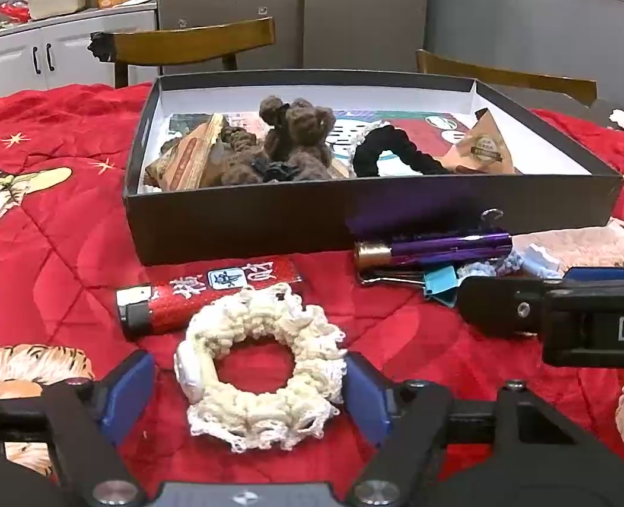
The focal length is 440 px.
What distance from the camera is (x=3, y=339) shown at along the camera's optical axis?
161 mm

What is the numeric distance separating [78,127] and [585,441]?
0.428 m

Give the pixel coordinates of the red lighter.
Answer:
(207,298)

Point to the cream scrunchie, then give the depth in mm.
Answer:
(265, 368), 164 mm

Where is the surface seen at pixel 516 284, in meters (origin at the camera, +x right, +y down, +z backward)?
(0.084, 0.012, -0.167)

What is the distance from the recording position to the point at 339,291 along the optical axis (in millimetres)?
212

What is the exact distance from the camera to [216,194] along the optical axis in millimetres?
197

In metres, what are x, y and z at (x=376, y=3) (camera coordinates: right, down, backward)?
(0.249, -0.860, -1.362)

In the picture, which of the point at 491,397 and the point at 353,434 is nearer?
the point at 353,434

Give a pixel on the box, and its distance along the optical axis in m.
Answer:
(366, 221), 0.226 m

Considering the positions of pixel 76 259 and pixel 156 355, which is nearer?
pixel 156 355

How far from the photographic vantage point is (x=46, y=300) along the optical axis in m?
0.186

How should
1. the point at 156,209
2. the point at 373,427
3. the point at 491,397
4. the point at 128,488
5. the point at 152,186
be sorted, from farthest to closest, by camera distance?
the point at 152,186, the point at 156,209, the point at 491,397, the point at 373,427, the point at 128,488

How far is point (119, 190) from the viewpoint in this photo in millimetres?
274

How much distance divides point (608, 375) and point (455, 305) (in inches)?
3.52

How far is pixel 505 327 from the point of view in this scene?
0.582ft

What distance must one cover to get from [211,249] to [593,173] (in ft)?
0.945

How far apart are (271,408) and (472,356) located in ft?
0.320

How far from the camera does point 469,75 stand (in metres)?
0.788

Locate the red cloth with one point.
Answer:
(57, 263)

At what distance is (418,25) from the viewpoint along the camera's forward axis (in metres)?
1.458
